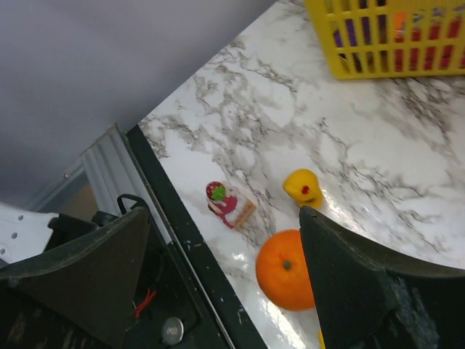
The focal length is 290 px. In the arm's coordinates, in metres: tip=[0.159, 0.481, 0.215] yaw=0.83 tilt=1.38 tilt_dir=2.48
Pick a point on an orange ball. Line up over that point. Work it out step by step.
Orange ball: pixel (281, 270)
Spot straight below the gripper: (284, 260)
Gap right in the image ≈ -0.003 m
Gap up in the image ≈ -0.008 m
Image right, in the arm's axes = (cos(yaw), sin(yaw)) = (cos(0.83), sin(0.83)) = (0.675, 0.738)
Image up, in the arm's axes = (-sin(yaw), cos(yaw)) = (-0.738, 0.675)
Move = gap right × image right + gap up × image up = -0.003 × (0.675, 0.738) + (-0.008) × (-0.738, 0.675) = (0.004, -0.008) m
Goal = tip + move = (0.159, 0.481) + (0.004, -0.008) = (0.163, 0.473) m
Length of the move = √(0.004² + (-0.008)²) = 0.009 m
Lined up before moving (within 0.02 m)? 0.009 < 0.02, so yes
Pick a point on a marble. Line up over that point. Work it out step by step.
Marble: pixel (264, 113)
Spot straight below the gripper: (284, 260)
Gap right in the image ≈ -0.025 m
Gap up in the image ≈ 0.223 m
Image right, in the arm's axes = (cos(yaw), sin(yaw)) = (cos(0.83), sin(0.83)) = (0.675, 0.738)
Image up, in the arm's axes = (-sin(yaw), cos(yaw)) = (-0.738, 0.675)
Move = gap right × image right + gap up × image up = -0.025 × (0.675, 0.738) + 0.223 × (-0.738, 0.675) = (-0.181, 0.132) m
Goal = tip + move = (0.159, 0.481) + (-0.181, 0.132) = (-0.022, 0.613) m
Length of the move = √((-0.181)² + 0.132²) = 0.224 m
Lined up before moving (within 0.02 m)? 0.224 ≥ 0.02, so no
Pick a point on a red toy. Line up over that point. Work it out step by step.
Red toy: pixel (228, 203)
Spot straight below the gripper: (284, 260)
Gap right in the image ≈ -0.064 m
Gap up in the image ≈ 0.073 m
Image right, in the arm's axes = (cos(yaw), sin(yaw)) = (cos(0.83), sin(0.83)) = (0.675, 0.738)
Image up, in the arm's axes = (-sin(yaw), cos(yaw)) = (-0.738, 0.675)
Move = gap right × image right + gap up × image up = -0.064 × (0.675, 0.738) + 0.073 × (-0.738, 0.675) = (-0.097, 0.002) m
Goal = tip + move = (0.159, 0.481) + (-0.097, 0.002) = (0.062, 0.483) m
Length of the move = √((-0.097)² + 0.002²) = 0.097 m
Lined up before moving (within 0.02 m)? 0.097 ≥ 0.02, so no
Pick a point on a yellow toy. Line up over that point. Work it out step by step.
Yellow toy: pixel (301, 185)
Spot straight below the gripper: (284, 260)
Gap right in the image ≈ 0.021 m
Gap up in the image ≈ 0.075 m
Image right, in the arm's axes = (cos(yaw), sin(yaw)) = (cos(0.83), sin(0.83)) = (0.675, 0.738)
Image up, in the arm's axes = (-sin(yaw), cos(yaw)) = (-0.738, 0.675)
Move = gap right × image right + gap up × image up = 0.021 × (0.675, 0.738) + 0.075 × (-0.738, 0.675) = (-0.041, 0.066) m
Goal = tip + move = (0.159, 0.481) + (-0.041, 0.066) = (0.118, 0.547) m
Length of the move = √((-0.041)² + 0.066²) = 0.078 m
Lined up before moving (within 0.02 m)? 0.078 ≥ 0.02, so no
